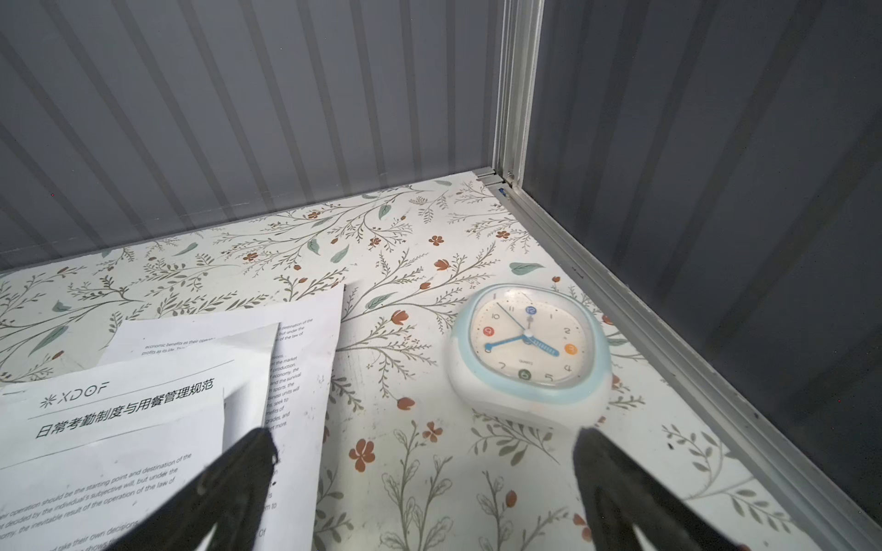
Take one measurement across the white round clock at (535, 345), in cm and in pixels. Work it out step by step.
Real size ≈ 9.2 cm
Opposite edges: (514, 420), (551, 292)
Size in pixels = √((551 - 514)² + (420 - 292)²) = 133 px
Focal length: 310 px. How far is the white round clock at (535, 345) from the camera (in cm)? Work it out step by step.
Depth = focal length · real size / size in pixels = 310 · 9.2 / 133 = 21.4 cm
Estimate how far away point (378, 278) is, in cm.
31.0
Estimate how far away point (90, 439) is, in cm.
21.4
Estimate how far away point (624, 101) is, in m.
0.286
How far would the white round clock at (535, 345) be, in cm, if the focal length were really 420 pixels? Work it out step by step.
Depth = focal length · real size / size in pixels = 420 · 9.2 / 133 = 29.1 cm
